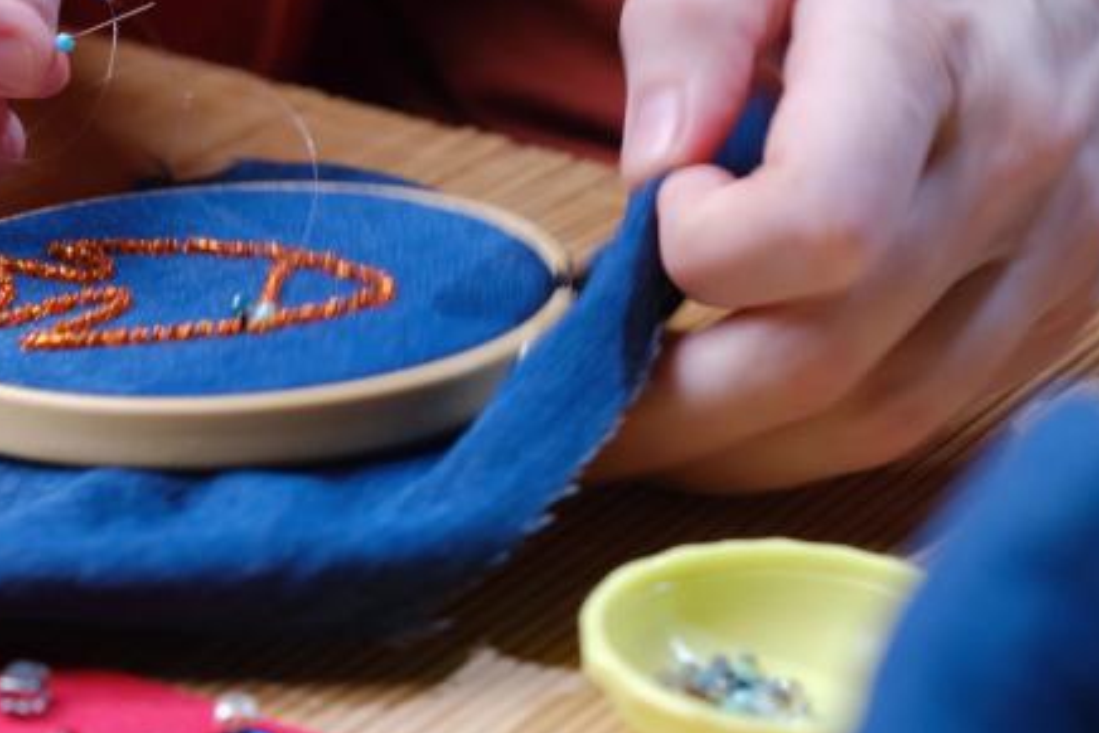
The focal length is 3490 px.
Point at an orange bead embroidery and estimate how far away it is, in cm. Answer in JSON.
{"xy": [122, 298], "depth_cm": 62.8}
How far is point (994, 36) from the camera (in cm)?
59.4
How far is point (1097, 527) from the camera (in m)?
0.401
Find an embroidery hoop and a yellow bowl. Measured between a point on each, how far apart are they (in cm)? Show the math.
Embroidery hoop: at (218, 414), depth ≈ 58.3 cm
Yellow bowl: at (762, 620), depth ≈ 56.8 cm
Gap in the image plane ≈ 9.6 cm
Depth gap = 58.3 - 56.8 = 1.5 cm
Total distance = √(gap in the image plane² + depth gap²) = √(9.6² + 1.5²) = 9.7 cm
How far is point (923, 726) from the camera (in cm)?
39.5
